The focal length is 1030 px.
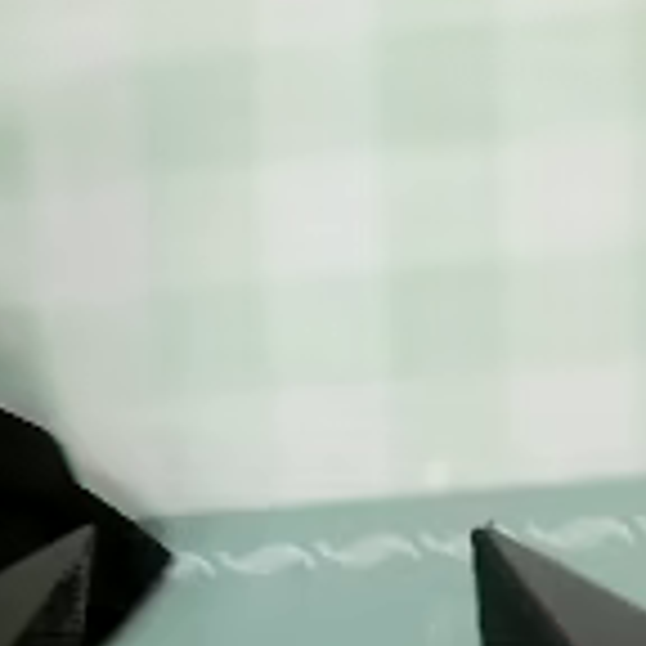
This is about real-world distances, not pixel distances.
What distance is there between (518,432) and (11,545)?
18.1cm

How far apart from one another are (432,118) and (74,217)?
0.413 feet

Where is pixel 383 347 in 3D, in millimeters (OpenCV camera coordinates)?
(20, 8, 347)

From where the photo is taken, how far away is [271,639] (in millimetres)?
356

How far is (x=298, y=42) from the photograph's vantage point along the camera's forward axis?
0.345m

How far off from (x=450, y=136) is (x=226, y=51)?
0.263 feet

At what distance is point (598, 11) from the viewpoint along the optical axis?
338 millimetres

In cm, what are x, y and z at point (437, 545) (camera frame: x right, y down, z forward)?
(3.9, 7.6, 34.9)

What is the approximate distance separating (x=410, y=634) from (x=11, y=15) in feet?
0.831

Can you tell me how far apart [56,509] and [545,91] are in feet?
0.713

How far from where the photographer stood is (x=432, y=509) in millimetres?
349

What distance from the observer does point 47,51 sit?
0.353m

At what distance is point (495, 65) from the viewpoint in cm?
34.1

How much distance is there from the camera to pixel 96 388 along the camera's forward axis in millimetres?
356

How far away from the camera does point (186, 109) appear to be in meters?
0.349

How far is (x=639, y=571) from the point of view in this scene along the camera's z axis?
0.344 meters

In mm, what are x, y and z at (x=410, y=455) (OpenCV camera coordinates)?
(30, 45, 349)

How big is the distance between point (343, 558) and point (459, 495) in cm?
4.5
